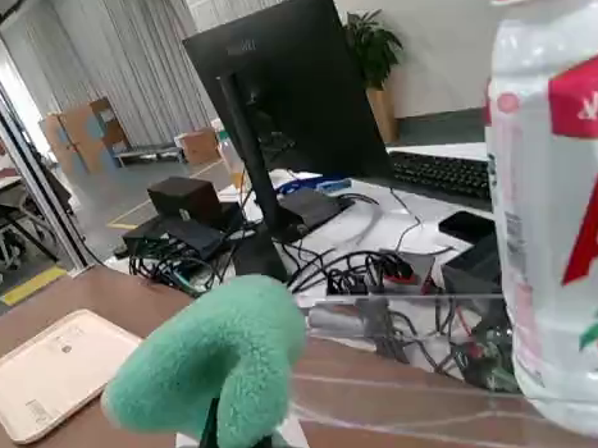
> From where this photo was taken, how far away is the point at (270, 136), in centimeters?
104
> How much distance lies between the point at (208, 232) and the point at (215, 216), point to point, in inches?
4
